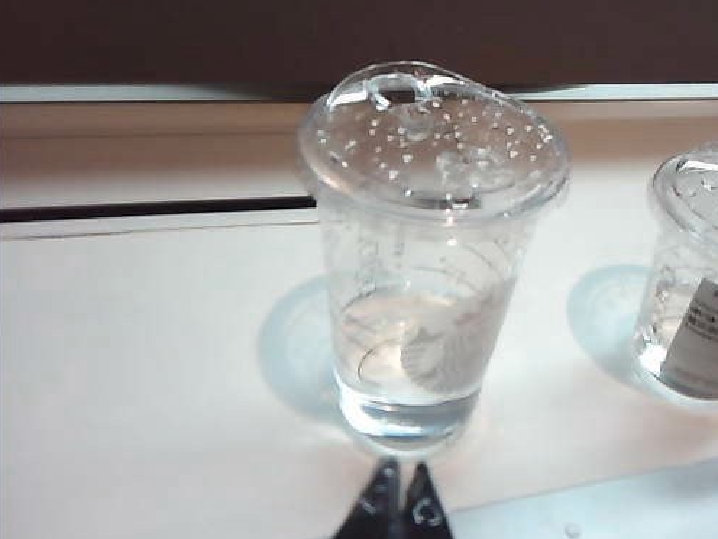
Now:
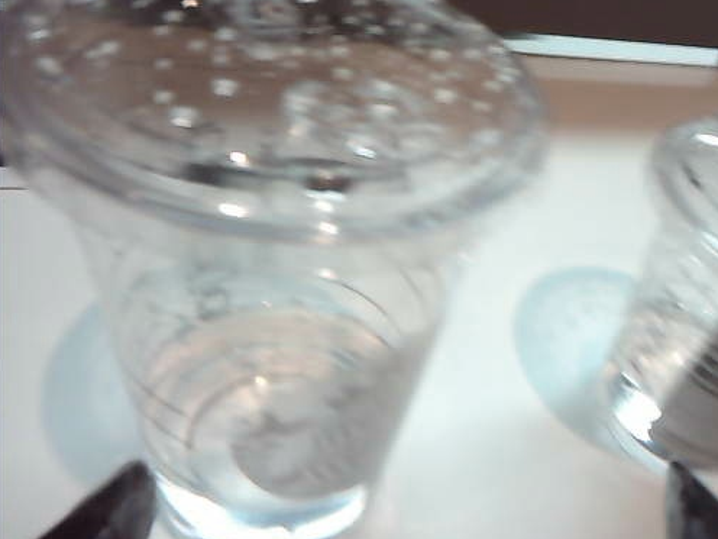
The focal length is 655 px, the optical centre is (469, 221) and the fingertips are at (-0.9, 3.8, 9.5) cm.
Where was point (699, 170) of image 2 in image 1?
[684, 186]
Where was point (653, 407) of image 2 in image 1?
[664, 352]
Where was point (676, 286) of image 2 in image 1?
[672, 265]
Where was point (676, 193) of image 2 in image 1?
[668, 204]
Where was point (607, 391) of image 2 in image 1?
[635, 349]
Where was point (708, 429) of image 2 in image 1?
[703, 362]
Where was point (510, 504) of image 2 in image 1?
[565, 419]
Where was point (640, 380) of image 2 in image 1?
[655, 336]
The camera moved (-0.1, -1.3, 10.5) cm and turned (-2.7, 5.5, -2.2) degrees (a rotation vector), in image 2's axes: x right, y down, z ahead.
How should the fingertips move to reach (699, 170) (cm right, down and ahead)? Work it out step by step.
In image 1: (684, 186)
Lens distortion: small
Without the rotation = (684, 186) rotated by (2.7, -5.5, 2.2) degrees = (619, 163)
Disparity in x = 619 - 699 = -80 px
Pixels from centre = 619 - 469 = 150 px
Depth = (focal length × move right - pixels from centre × move ahead) / disparity = (655 × (-0.1) - 150 × 10.5) / (-80) = (-65.5 - 1575) / (-80) = -1640.5 / (-80) = 20.5 cm
Right of the camera = (x - centre x) × depth / focal length = (699 - 469) × 20.5 / 655 = 7.2 cm
Down from the camera = (y - centre y) × depth / focal length = (170 - 221) × 20.5 / 655 = -1.6 cm
Offset = (right, down, depth) - fingertips = (7.2, -1.6, 20.5) - (-0.9, 3.8, 9.5) = (8.1, -5.4, 11.0) cm
Would the fingertips close on that exact spot? no
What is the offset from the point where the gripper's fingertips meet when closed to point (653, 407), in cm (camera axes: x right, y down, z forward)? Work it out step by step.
In image 1: (664, 352)
Lens distortion: small
Without the rotation = (664, 352) rotated by (2.7, -5.5, 2.2) degrees = (592, 323)
Disparity in y = 323 - 407 = -84 px
Pixels from centre = 323 - 221 = 102 px
Depth = (focal length × move down - pixels from centre × move ahead) / disparity = (655 × (-1.3) - 102 × 10.5) / (-84) = (-851.5 - 1071) / (-84) = -1922.5 / (-84) = 22.9 cm
Right of the camera = (x - centre x) × depth / focal length = (653 - 469) × 22.9 / 655 = 6.4 cm
Down from the camera = (y - centre y) × depth / focal length = (407 - 221) × 22.9 / 655 = 6.5 cm
Offset = (right, down, depth) - fingertips = (6.4, 6.5, 22.9) - (-0.9, 3.8, 9.5) = (7.3, 2.7, 13.4) cm
Would the fingertips close on that exact spot? no
